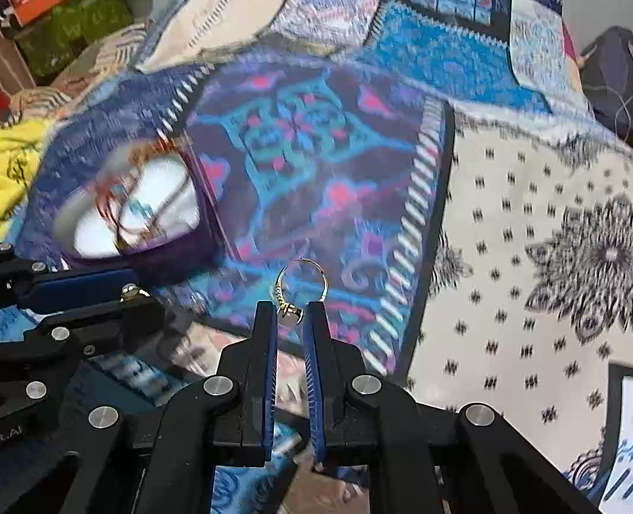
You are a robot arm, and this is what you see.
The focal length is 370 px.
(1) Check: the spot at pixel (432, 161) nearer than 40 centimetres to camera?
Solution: yes
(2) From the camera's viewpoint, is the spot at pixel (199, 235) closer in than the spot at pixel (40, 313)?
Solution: no
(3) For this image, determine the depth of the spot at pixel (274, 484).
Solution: 14.2 centimetres
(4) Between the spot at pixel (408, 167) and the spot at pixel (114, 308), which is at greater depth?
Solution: the spot at pixel (408, 167)
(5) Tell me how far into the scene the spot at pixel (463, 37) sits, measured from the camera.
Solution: 48.2 centimetres
